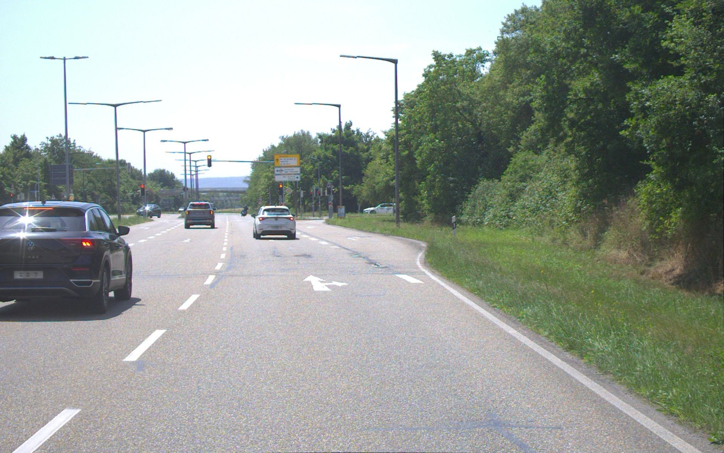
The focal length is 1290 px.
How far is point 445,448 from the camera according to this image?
797cm

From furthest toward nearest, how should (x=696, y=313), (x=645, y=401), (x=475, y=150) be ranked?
(x=475, y=150), (x=696, y=313), (x=645, y=401)

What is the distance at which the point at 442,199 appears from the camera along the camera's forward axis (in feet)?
256

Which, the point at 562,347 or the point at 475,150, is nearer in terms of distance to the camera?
the point at 562,347

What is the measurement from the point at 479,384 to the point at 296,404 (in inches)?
71.6

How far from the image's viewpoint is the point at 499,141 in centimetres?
7532

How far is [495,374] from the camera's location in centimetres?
1126

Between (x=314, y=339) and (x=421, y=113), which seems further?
(x=421, y=113)

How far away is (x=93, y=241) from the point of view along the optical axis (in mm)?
16526

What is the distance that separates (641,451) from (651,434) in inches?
26.9

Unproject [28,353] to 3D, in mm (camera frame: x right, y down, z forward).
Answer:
(-3301, 1304, 12881)

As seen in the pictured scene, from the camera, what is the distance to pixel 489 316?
16892mm

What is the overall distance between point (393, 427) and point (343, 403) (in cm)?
108

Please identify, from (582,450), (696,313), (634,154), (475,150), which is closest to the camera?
(582,450)

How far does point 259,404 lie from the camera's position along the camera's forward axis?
964cm

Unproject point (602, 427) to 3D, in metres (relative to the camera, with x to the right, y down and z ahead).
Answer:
(1.61, 1.36, 8.60)

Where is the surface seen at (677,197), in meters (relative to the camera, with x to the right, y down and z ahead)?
(6.59, -0.49, 26.81)

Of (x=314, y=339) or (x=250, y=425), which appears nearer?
(x=250, y=425)

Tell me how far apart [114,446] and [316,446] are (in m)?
1.28

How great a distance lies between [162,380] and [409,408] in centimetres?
253

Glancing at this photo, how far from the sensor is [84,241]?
649 inches

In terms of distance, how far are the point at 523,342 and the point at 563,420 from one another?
481 cm

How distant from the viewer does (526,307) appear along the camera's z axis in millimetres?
17367
